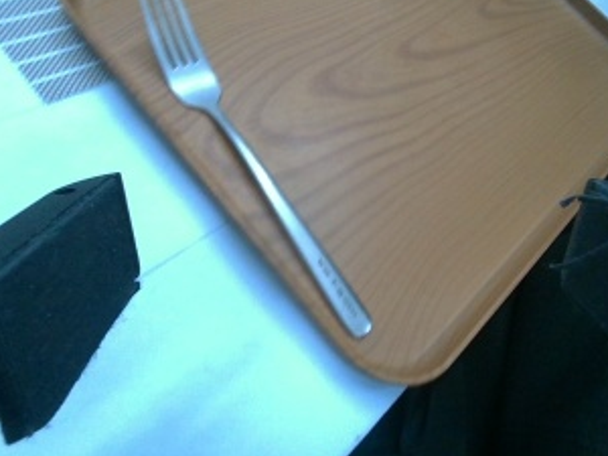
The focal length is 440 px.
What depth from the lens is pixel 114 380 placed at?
161mm

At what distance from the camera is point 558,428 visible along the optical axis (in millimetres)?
208

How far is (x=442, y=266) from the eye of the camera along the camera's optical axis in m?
0.219

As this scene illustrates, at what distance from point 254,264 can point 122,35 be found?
13.5cm

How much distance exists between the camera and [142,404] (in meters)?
0.160

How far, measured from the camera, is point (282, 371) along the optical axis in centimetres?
17.9

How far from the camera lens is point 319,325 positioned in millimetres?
185

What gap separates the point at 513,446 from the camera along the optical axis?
21.9 cm

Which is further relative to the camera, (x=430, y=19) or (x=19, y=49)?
(x=430, y=19)

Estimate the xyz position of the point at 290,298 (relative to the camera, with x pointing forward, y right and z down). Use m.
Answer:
(0.194, -0.006, 0.031)

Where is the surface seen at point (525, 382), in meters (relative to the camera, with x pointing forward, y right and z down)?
(0.230, 0.119, 0.083)

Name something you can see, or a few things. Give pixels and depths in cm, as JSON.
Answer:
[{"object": "fork", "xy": [246, 163], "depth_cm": 21.0}]

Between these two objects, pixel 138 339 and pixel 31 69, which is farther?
pixel 31 69

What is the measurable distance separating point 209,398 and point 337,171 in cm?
12.3

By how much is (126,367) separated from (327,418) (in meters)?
0.080

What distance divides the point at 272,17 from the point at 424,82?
101 millimetres

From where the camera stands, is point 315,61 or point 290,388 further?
point 315,61

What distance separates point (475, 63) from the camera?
11.75 inches
